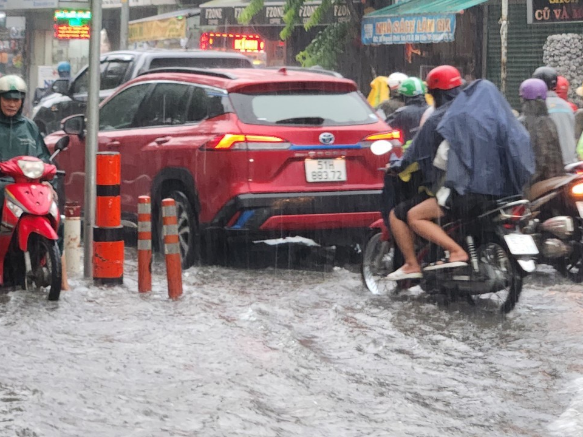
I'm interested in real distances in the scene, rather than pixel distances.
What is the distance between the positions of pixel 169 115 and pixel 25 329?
3.87 meters

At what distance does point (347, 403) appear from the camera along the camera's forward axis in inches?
223

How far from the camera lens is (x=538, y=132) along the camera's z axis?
10.0 metres

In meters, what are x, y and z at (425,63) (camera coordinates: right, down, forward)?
(2.59, -3.01, 24.42)

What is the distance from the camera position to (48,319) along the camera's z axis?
309 inches

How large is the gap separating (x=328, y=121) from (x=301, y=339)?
129 inches

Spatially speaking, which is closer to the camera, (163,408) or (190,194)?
(163,408)

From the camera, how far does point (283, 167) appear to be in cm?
992

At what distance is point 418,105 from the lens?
12.5 metres

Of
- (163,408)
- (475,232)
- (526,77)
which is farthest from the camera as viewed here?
(526,77)

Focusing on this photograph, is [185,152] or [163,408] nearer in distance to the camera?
[163,408]

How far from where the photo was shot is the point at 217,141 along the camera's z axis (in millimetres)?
9931

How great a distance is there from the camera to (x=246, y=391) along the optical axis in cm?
588

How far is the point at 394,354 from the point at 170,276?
2306 mm

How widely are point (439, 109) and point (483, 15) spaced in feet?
47.4

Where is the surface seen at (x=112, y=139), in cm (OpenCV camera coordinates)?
(-163, -72, 1148)

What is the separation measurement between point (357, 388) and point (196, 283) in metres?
3.84

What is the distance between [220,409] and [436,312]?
3.17m

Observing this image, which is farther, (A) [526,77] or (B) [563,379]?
(A) [526,77]

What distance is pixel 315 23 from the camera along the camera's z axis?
83.2 ft

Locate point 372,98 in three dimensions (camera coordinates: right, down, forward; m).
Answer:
(1.13, -1.67, 17.60)

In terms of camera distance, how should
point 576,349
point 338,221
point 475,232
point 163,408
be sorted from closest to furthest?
point 163,408
point 576,349
point 475,232
point 338,221

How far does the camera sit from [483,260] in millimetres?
8320
